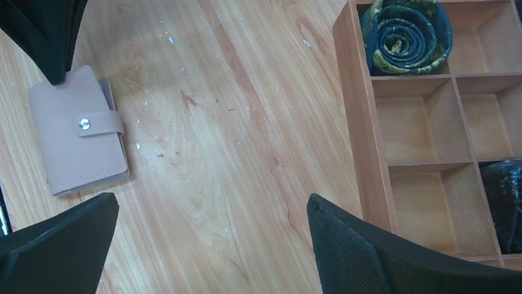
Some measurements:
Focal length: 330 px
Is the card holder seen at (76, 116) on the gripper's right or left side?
Confirmed: left.
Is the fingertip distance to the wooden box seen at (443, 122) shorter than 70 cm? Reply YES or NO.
YES
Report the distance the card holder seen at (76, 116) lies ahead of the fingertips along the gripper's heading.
About 14.3 cm, forward only.
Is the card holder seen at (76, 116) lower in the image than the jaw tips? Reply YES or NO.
NO.
